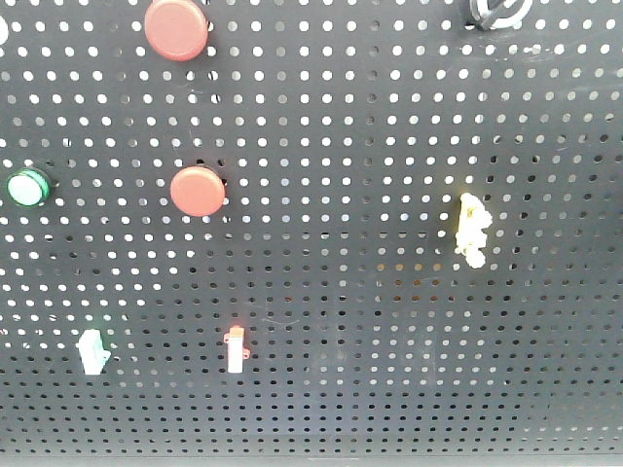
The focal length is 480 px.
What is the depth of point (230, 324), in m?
0.43
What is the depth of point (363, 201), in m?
0.38
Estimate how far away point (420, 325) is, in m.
0.43
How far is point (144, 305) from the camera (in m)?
0.42
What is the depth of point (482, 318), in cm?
42.9
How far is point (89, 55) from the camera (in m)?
0.33
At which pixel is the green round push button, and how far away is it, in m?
(27, 187), 0.352 m
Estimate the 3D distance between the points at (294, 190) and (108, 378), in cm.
26.3
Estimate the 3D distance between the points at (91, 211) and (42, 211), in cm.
3.8
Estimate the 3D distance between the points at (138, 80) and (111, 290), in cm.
18.1
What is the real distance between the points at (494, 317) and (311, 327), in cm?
16.3
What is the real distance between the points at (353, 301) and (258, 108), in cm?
18.2
